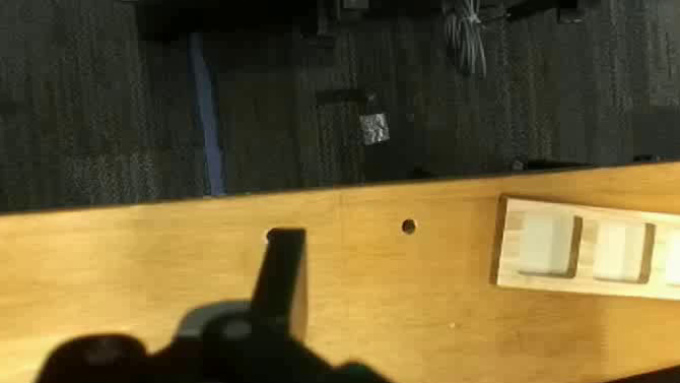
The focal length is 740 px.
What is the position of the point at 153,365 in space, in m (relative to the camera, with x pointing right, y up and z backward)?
(-0.027, -0.025, -0.112)

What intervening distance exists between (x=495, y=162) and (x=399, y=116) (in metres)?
0.209

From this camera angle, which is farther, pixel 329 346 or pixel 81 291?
pixel 329 346

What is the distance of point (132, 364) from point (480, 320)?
0.380 meters

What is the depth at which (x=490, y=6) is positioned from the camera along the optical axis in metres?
1.006

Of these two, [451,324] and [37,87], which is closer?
[451,324]

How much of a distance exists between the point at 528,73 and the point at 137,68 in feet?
2.328

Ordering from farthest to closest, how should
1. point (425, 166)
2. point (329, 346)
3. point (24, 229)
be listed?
point (425, 166), point (329, 346), point (24, 229)

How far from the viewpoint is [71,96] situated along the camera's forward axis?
4.038 feet

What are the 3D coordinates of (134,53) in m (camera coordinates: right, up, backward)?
(-0.341, 0.231, -1.244)

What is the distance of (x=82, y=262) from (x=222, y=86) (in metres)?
0.889

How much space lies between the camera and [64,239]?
1.367 feet

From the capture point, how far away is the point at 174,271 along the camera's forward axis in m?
0.429

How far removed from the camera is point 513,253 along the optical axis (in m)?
0.452

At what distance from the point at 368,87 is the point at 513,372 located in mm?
912

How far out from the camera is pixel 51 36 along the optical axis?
1.215 meters

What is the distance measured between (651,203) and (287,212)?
0.235 metres

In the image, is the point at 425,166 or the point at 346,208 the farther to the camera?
the point at 425,166

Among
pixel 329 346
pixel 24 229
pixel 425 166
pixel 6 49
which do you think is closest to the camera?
pixel 24 229

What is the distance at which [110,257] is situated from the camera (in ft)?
1.383

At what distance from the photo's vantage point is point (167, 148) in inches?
49.96

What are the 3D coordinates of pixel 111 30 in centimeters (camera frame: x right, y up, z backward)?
(-37.6, 26.5, -123.3)

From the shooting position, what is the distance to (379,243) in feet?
1.471
